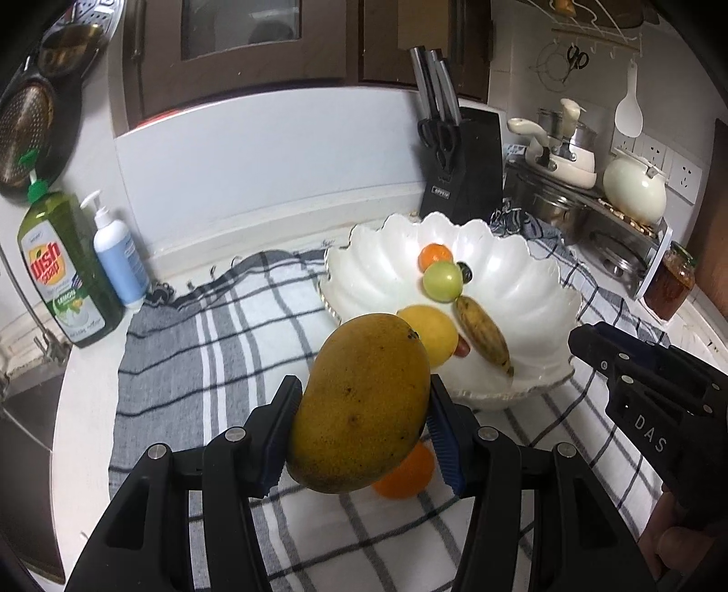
Question: Distance from camera to the spot at pixel (162, 139) minus distance to the spot at pixel (186, 461): what is it, in mm? Number only.
Answer: 201

